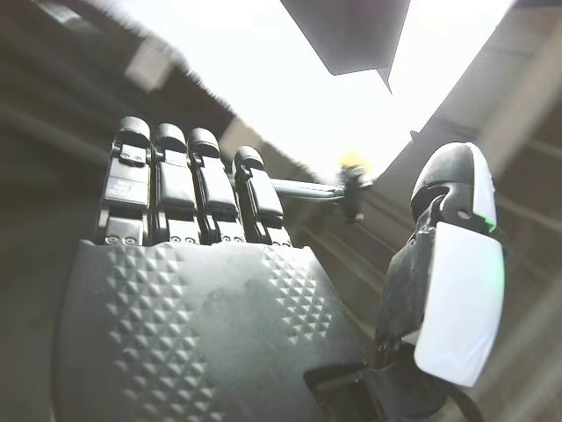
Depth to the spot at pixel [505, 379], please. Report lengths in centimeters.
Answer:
approx. 184 cm
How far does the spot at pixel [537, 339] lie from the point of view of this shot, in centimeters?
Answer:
approx. 179 cm
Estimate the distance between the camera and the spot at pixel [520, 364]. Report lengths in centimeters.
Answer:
approx. 182 cm
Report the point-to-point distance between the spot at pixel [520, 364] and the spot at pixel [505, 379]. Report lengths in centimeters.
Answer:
approx. 14 cm
